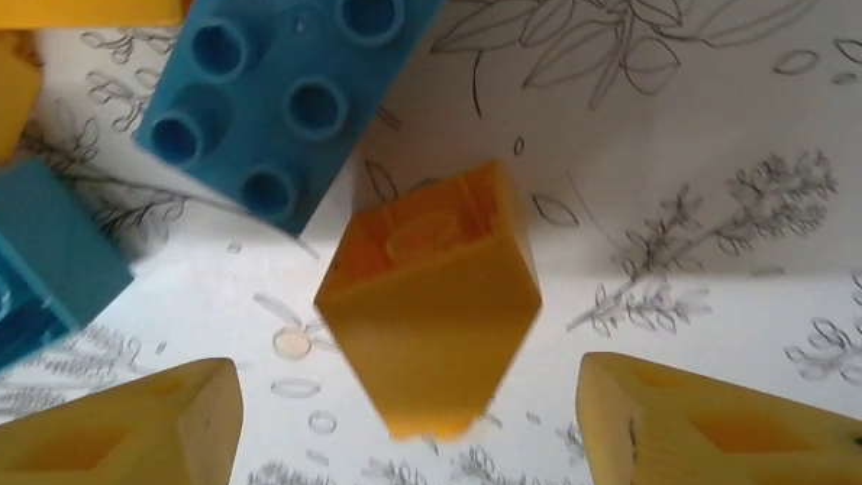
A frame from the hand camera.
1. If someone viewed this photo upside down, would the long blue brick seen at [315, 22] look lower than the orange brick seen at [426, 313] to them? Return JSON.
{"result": "yes"}
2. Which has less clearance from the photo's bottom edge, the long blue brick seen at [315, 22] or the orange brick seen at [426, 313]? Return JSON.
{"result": "the orange brick"}
